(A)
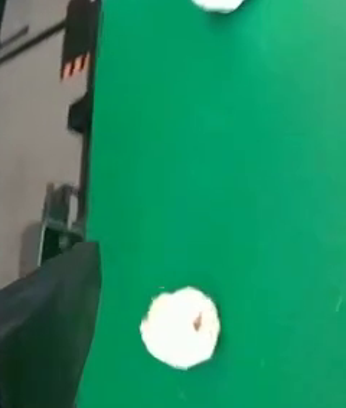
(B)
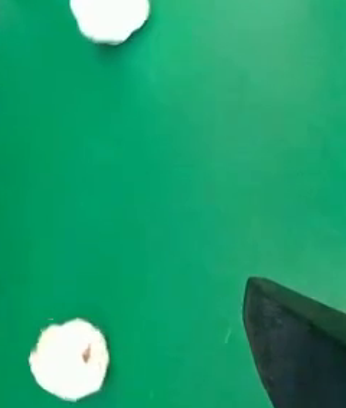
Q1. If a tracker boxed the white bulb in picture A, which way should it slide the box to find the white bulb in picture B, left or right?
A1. Left

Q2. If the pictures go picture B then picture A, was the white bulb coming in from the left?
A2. Yes

